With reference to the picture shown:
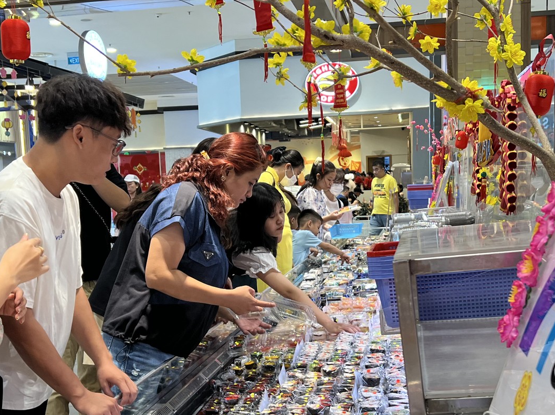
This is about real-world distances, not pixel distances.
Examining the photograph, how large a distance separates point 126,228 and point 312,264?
11.8 ft

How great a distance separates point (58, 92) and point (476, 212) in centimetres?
265

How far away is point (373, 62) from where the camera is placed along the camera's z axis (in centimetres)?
202

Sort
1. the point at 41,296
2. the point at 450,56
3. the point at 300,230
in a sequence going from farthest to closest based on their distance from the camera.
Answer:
1. the point at 300,230
2. the point at 450,56
3. the point at 41,296

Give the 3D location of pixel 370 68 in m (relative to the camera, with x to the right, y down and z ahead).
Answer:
(0.21, -0.31, 1.66)

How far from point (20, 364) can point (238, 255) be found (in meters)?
1.78

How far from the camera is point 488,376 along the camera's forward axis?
1.49 meters

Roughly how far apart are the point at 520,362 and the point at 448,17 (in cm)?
76

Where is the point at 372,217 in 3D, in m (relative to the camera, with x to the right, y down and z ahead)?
(1.60, 0.18, 12.15)

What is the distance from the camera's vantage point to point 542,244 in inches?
48.5

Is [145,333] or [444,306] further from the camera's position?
[145,333]

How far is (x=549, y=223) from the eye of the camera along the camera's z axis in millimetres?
1226

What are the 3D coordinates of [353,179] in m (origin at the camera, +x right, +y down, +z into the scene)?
(1.80, -0.65, 17.11)

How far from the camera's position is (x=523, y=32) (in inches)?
245

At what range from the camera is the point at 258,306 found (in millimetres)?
2928

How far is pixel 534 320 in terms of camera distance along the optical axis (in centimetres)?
114

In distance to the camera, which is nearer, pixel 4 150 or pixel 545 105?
pixel 545 105

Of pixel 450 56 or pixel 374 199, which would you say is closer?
pixel 450 56

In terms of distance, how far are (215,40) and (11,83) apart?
5.75 meters

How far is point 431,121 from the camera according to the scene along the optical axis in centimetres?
991

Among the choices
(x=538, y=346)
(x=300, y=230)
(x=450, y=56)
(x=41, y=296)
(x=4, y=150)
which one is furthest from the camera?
(x=4, y=150)

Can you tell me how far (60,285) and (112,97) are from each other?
616 mm

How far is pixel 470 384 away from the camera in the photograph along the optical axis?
1.47 meters
